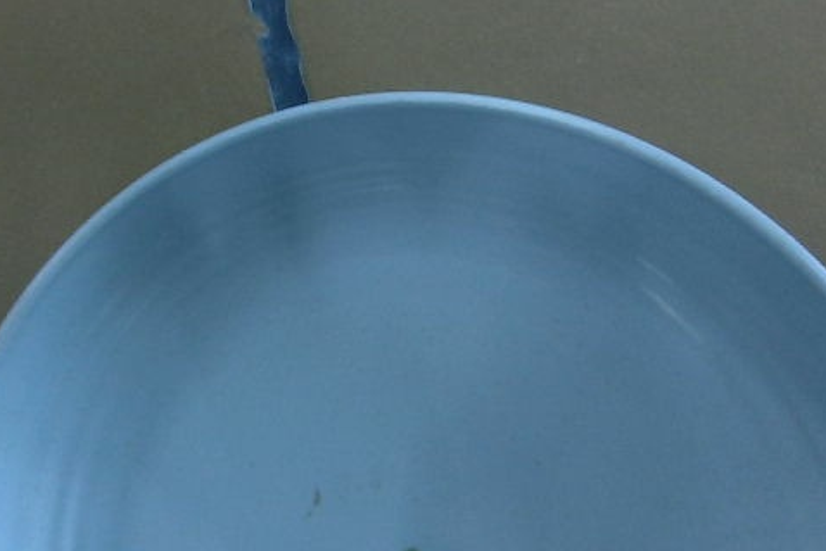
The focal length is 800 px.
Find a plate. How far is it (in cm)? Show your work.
Pixel: (470, 330)
Opposite edges: (405, 94), (405, 548)
Size in pixels = 548 - 94 = 454 px
Actual size ≈ 9.6 cm
Depth = focal length × actual size / size in pixels = 800 × 9.6 / 454 = 16.9 cm
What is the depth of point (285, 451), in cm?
17.8
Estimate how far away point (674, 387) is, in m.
0.163
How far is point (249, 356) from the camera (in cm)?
18.3
